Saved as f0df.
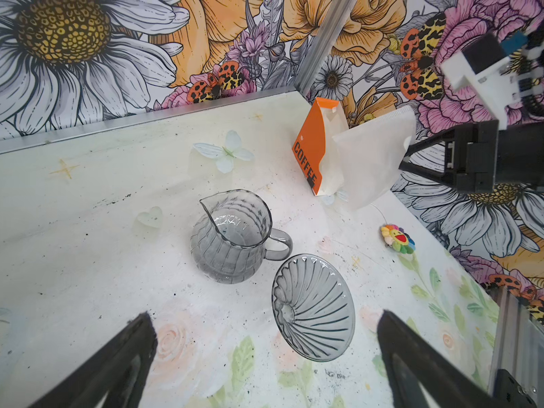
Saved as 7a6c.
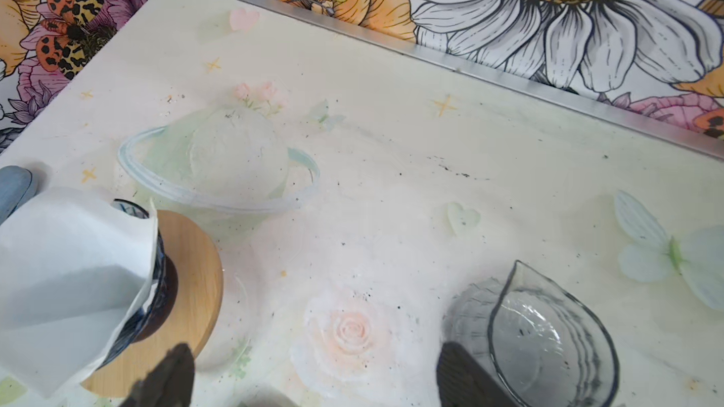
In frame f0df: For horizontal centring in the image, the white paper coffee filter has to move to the left.
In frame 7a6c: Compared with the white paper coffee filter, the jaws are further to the right in the image.
